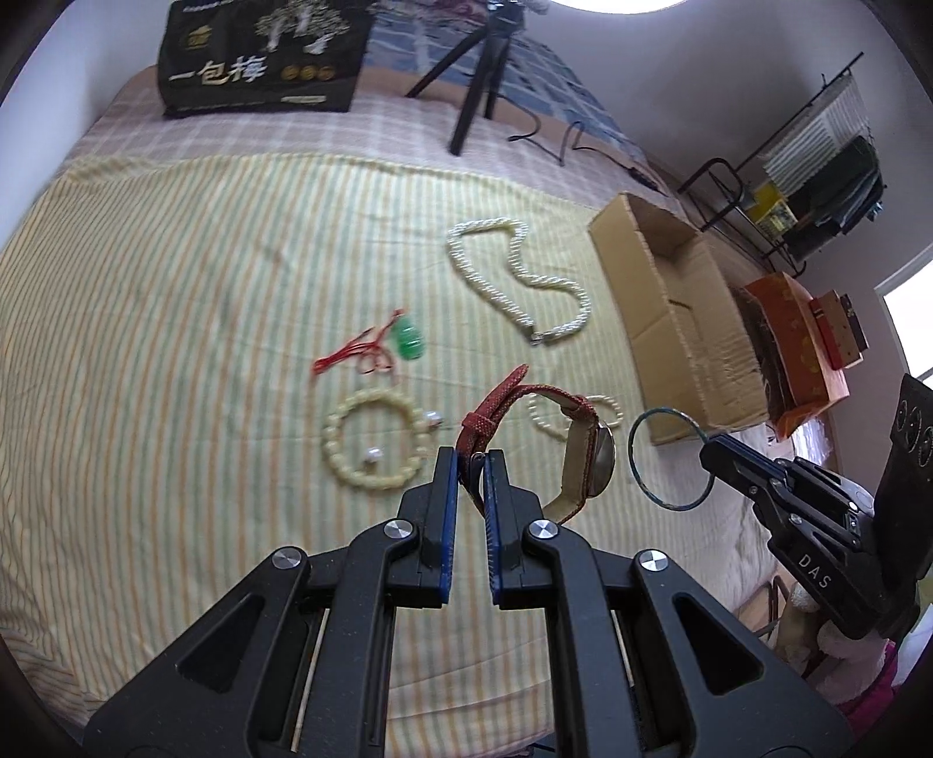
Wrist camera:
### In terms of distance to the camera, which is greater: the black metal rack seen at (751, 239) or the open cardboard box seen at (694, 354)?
black metal rack

